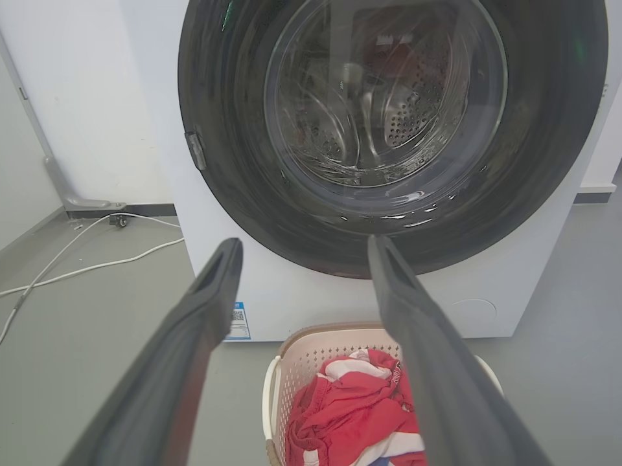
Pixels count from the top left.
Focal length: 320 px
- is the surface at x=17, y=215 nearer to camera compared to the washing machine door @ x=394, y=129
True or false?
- False
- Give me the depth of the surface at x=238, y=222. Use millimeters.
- 461 millimeters
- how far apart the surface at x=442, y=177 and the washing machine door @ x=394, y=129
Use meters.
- 0.101 meters
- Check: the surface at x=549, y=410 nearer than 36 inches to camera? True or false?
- True
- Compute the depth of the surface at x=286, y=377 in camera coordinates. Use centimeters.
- 51.0 centimeters
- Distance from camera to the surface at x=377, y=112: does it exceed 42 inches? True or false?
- False
